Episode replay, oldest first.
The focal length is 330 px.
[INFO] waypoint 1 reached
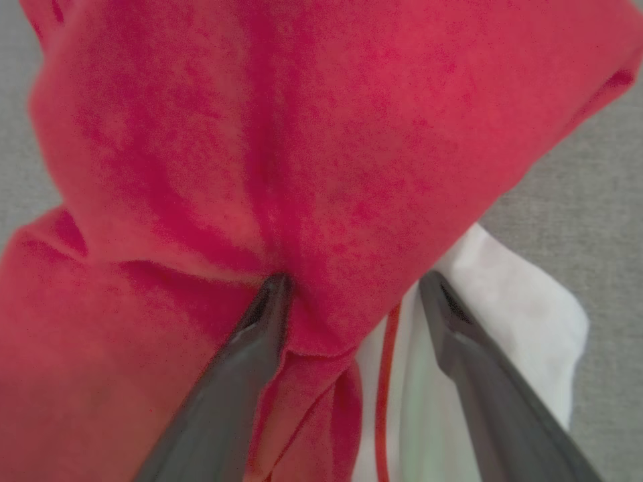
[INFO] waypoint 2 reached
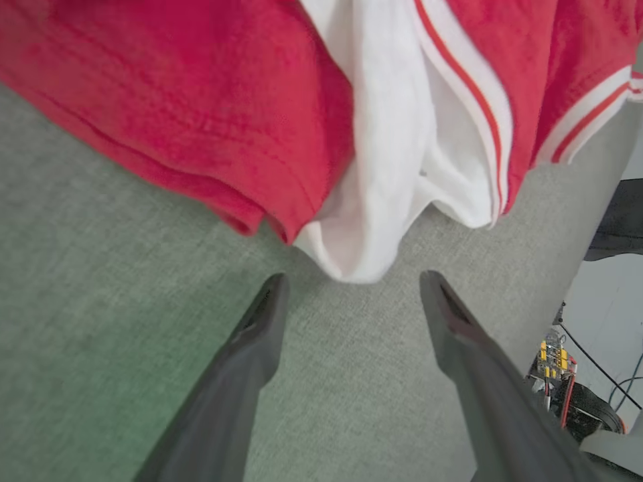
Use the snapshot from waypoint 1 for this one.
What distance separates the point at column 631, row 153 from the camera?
~4.6 in

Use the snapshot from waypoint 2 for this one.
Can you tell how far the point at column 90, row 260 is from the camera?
~4.1 in

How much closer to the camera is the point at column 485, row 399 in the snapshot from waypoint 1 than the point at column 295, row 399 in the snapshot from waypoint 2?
2.9 in

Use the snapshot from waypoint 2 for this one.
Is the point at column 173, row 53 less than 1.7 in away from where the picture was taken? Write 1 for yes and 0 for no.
0

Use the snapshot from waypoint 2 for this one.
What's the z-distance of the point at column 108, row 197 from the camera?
~4.1 in

